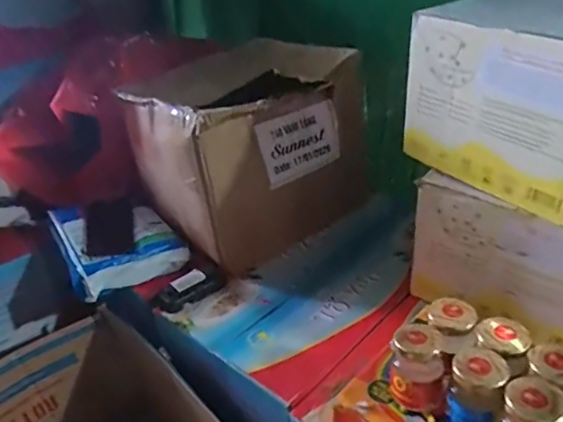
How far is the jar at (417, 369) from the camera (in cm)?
51.2
